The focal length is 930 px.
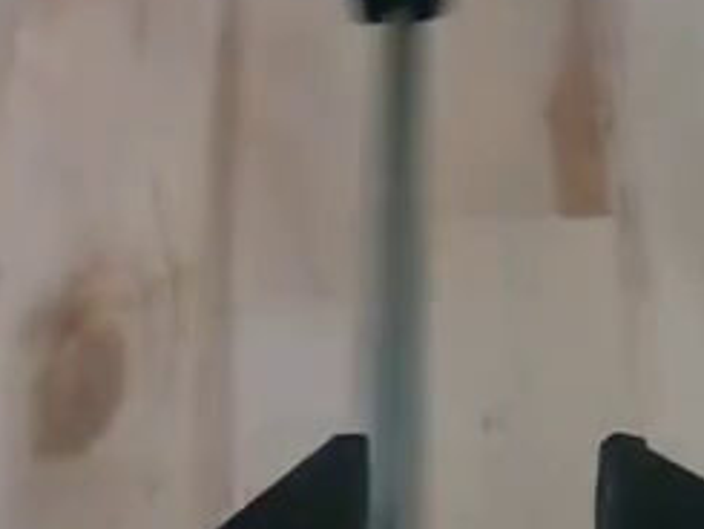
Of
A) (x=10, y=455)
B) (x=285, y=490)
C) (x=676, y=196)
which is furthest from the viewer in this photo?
(x=676, y=196)

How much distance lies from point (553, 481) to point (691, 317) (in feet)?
0.15

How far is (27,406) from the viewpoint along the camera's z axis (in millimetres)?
182

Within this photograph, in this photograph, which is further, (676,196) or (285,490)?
(676,196)

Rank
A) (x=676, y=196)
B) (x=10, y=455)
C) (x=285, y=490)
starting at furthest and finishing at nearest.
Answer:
(x=676, y=196)
(x=10, y=455)
(x=285, y=490)

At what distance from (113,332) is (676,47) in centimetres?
14.3

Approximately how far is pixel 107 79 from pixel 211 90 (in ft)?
0.07

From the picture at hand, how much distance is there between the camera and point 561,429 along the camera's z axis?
0.18 metres

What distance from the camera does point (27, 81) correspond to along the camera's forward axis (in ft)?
0.69

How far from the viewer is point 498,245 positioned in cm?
19.7

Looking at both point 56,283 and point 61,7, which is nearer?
point 56,283

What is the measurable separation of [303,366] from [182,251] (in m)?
0.04

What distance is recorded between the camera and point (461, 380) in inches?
7.31

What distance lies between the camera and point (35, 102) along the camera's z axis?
0.682 ft

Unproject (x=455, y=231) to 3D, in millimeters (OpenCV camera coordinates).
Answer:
(22, -7, 198)

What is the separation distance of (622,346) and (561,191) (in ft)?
0.12

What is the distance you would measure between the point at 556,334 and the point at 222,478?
0.239 feet

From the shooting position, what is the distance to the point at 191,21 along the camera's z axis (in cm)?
21.7

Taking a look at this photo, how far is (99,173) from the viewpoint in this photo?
0.20 m

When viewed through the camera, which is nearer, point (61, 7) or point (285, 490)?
point (285, 490)

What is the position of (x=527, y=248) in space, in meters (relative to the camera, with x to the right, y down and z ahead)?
(0.037, -0.003, 0.197)

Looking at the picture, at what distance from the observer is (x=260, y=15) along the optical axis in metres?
0.22

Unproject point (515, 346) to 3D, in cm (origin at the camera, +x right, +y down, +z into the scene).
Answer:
(3.4, 1.7, 18.9)
